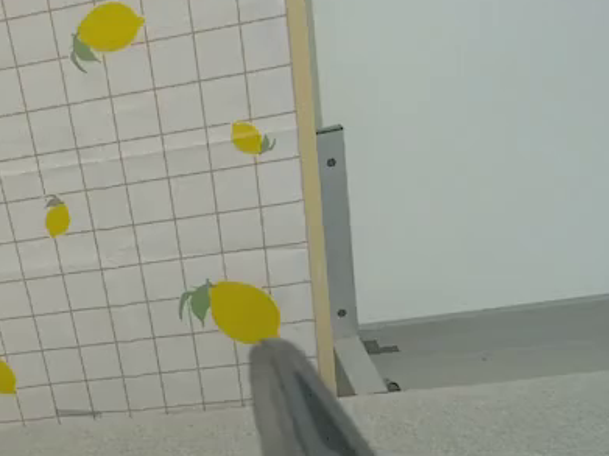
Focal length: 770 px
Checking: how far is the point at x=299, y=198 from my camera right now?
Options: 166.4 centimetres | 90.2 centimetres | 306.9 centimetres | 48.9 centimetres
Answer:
90.2 centimetres
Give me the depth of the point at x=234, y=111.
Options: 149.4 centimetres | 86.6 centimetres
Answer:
86.6 centimetres
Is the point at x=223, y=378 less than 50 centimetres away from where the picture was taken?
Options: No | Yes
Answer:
No
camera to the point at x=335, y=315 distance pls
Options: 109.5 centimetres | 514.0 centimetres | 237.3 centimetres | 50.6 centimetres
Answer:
109.5 centimetres
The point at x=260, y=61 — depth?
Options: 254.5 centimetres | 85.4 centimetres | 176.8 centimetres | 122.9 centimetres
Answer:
85.4 centimetres
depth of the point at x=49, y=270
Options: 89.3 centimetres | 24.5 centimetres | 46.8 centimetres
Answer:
89.3 centimetres
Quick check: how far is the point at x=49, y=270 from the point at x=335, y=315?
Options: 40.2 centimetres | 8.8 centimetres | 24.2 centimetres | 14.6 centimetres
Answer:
40.2 centimetres
